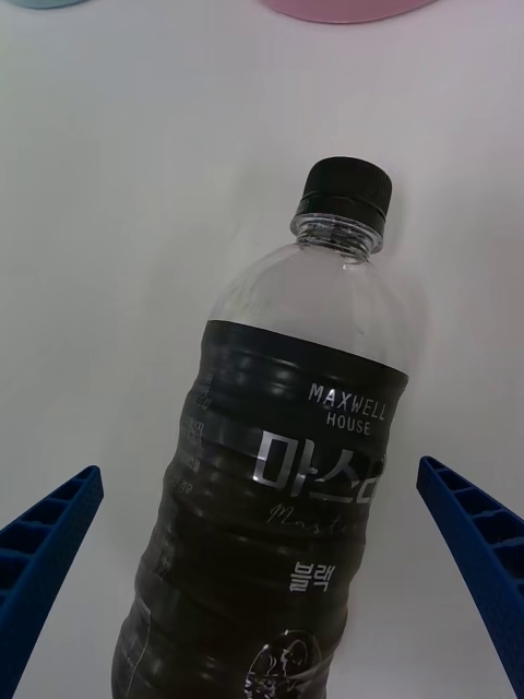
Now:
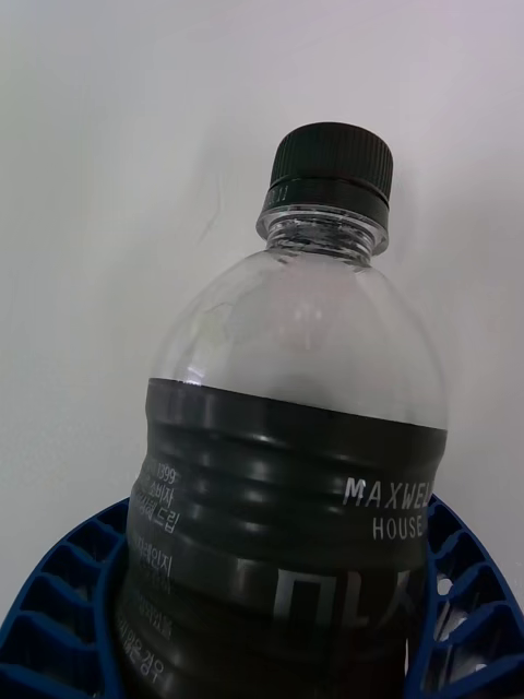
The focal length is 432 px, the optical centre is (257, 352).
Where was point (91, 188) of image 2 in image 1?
[141, 204]
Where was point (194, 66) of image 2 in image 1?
[220, 105]
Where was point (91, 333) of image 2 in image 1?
[147, 317]
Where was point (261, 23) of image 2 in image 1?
[272, 71]
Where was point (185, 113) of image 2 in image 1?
[214, 142]
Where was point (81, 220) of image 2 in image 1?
[134, 229]
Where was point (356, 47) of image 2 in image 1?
[347, 89]
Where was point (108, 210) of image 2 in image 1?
[156, 220]
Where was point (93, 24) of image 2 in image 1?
[137, 74]
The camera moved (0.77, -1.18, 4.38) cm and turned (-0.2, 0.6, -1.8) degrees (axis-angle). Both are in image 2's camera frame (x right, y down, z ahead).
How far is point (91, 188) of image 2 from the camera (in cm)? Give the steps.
In image 1: (141, 204)
Lens distortion: small
Without the rotation = (141, 204) rotated by (0.2, -0.6, 1.8) degrees = (141, 198)
Shift in x = 141 - 91 = 50 px
Pixels from centre = 141 - 257 = -116 px
Depth = (focal length * move right - pixels from centre * move ahead) / shift = (432 * 0.77 - (-116) * 4.38) / 50 = (332.64 - (-508.08)) / 50 = 840.72 / 50 = 16.8 cm
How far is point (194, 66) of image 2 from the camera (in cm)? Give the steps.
In image 1: (220, 105)
Lens distortion: too large to triangulate
Depth by eye ≈ 16.0 cm
